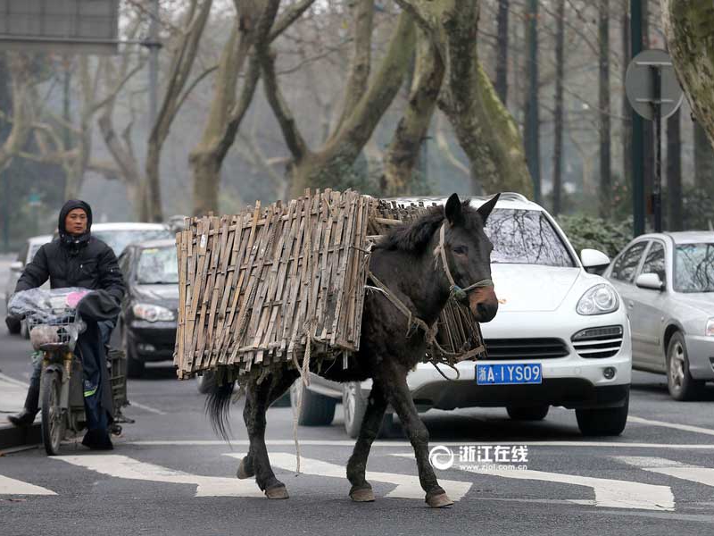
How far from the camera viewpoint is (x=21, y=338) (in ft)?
94.8

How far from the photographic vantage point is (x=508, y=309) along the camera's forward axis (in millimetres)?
12289

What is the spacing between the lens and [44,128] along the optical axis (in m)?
65.1

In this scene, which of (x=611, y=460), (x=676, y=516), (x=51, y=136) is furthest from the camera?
(x=51, y=136)

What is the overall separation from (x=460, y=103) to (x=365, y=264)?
13.4m

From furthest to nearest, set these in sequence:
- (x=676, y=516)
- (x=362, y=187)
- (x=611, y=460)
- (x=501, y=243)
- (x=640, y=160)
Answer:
(x=362, y=187)
(x=640, y=160)
(x=501, y=243)
(x=611, y=460)
(x=676, y=516)

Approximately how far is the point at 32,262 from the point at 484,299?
4549 mm

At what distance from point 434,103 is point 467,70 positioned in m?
5.55

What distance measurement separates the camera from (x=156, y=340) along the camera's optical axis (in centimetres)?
2008

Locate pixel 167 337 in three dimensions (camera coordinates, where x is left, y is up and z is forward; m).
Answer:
(2.25, -0.82, 20.09)

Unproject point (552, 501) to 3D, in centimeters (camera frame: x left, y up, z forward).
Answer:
(-106, -127, 922)

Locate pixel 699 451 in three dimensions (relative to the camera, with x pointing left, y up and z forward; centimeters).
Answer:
(-237, -127, 1171)

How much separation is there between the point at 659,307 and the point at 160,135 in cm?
2415

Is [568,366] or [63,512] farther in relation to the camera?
[568,366]

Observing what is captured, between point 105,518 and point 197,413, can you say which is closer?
point 105,518

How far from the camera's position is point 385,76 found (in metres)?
30.6

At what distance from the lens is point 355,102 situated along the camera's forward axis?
32.7 metres

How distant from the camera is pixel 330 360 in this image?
31.1 ft

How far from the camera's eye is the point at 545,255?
13.6 meters

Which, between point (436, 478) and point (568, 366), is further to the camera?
point (568, 366)

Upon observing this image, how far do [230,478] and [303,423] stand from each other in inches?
154

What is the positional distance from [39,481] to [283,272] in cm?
224

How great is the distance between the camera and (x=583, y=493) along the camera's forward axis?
31.2ft
